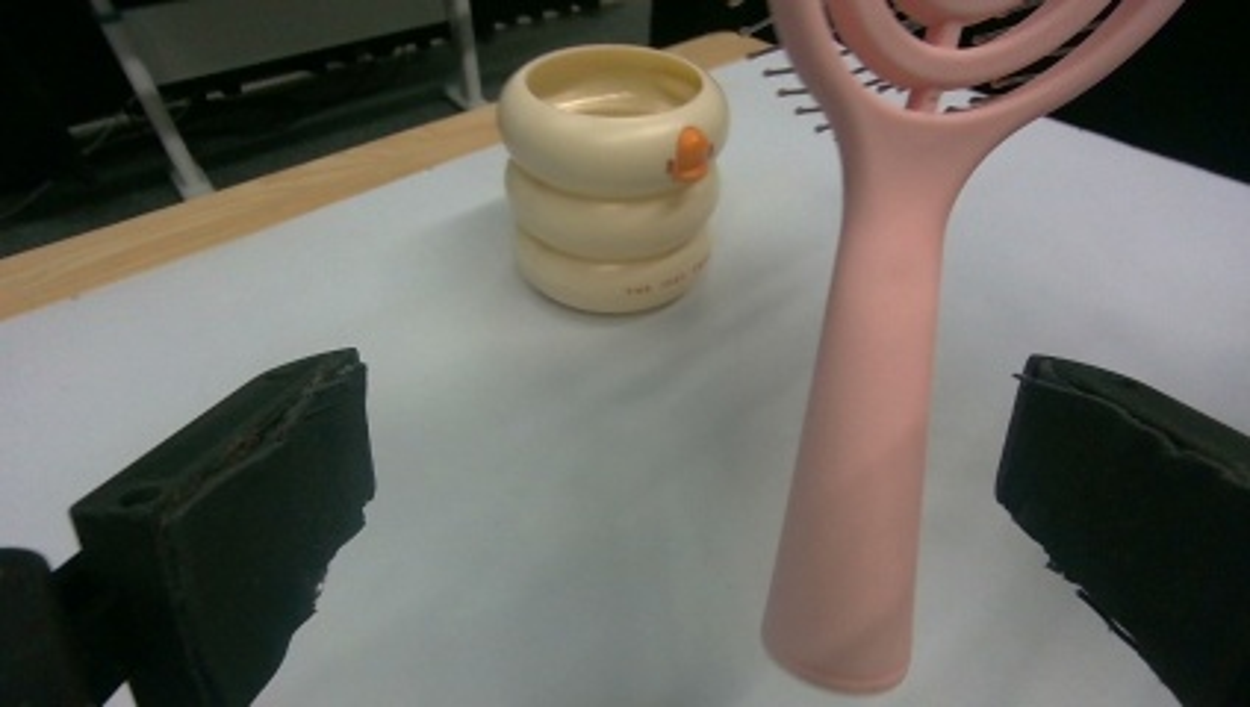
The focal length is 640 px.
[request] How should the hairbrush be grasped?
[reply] It should be grasped by its smooth handle, avoiding the bristles.
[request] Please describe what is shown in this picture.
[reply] The picture shows a pink hairbrush and a cream ringed container at a white-covered table, with two dark gripper fingers in the foreground.
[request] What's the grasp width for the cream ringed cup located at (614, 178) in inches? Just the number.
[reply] 3.8
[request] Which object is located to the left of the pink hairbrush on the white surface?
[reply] A cream-coloured, ringed container is to the left of the pink hairbrush.
